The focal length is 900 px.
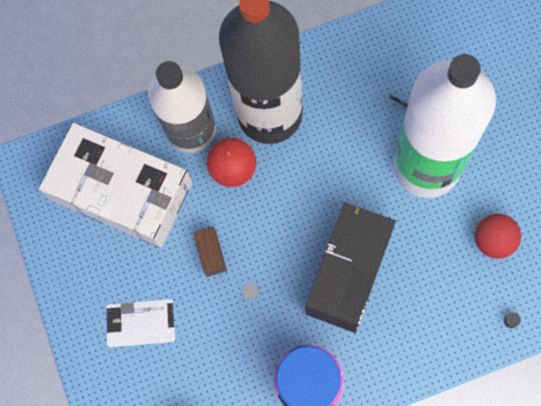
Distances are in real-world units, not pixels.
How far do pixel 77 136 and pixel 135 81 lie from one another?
2.727ft

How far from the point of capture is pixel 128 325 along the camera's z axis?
1132 millimetres

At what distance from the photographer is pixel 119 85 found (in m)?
1.951

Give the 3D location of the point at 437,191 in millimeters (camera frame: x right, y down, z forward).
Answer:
(210, -15, 1128)

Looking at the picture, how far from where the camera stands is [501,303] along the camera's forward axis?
111.7cm

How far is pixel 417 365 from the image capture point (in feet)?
3.615

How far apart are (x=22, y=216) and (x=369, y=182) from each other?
458 mm

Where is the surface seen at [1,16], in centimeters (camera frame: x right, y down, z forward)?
(-60.3, -41.9, 200.9)

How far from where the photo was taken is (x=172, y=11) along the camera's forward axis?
6.530 feet

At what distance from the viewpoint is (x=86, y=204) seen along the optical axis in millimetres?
1116

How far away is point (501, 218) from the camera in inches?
43.01

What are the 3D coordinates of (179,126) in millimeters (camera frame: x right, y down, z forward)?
(-111, -93, 1092)

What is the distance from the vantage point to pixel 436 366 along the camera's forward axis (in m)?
1.100

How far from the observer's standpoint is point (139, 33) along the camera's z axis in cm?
198.1

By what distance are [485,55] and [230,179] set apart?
386mm
